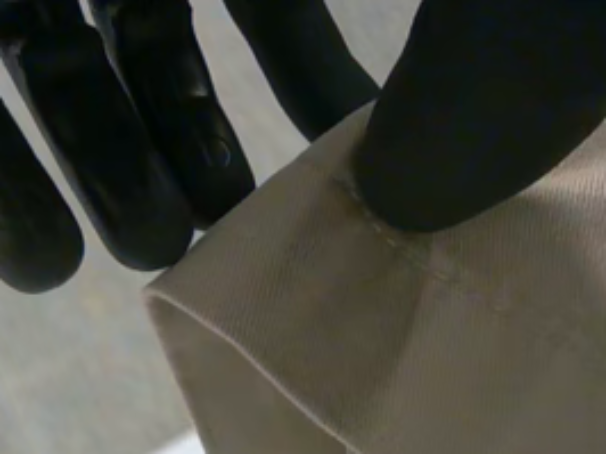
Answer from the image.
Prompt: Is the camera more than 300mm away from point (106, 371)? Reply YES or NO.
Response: YES

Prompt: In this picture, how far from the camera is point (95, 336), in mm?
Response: 628

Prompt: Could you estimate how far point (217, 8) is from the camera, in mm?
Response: 629

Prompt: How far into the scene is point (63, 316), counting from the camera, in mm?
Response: 621

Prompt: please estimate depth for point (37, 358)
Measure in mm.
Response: 619

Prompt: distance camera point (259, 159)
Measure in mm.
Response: 648

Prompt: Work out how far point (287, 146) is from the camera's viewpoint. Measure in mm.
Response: 652

